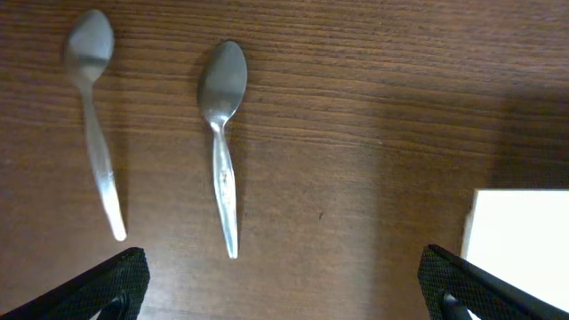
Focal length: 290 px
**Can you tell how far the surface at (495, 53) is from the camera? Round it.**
That's 15 cm.

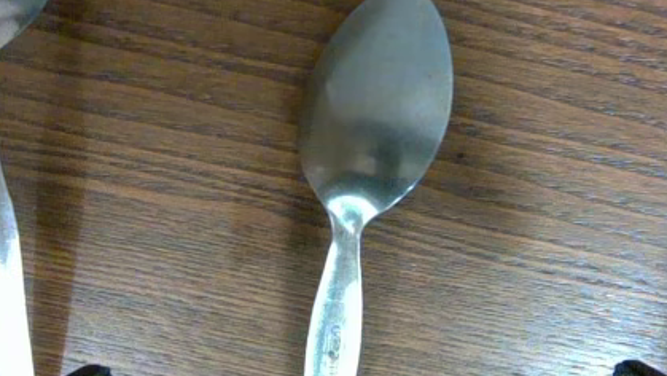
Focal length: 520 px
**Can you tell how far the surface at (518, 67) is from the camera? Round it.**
That's 10 cm.

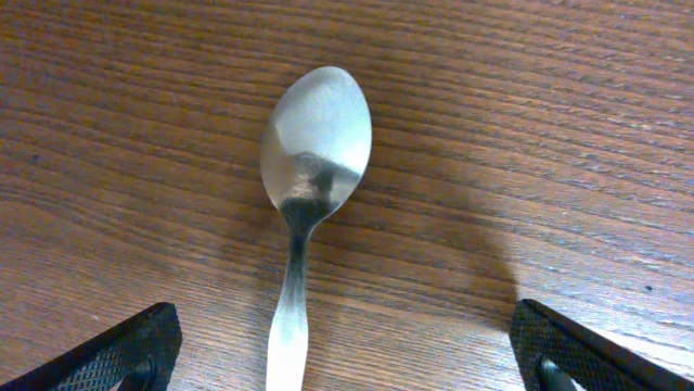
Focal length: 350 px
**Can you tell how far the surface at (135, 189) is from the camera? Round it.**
That's 11 cm.

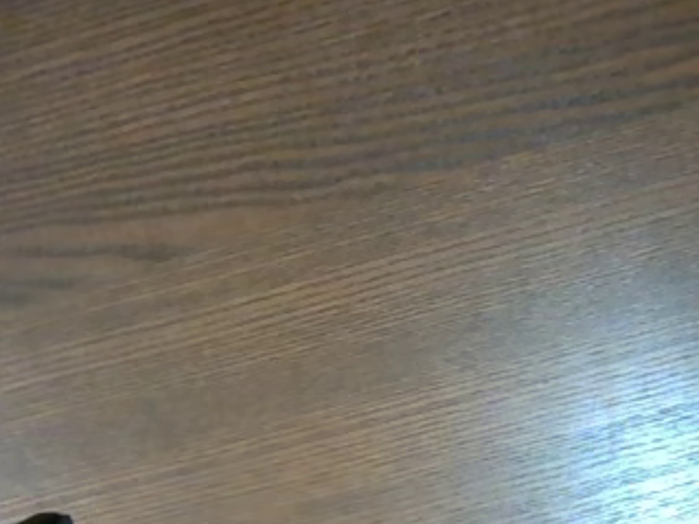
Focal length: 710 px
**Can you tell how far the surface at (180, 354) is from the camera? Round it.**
That's 25 cm.

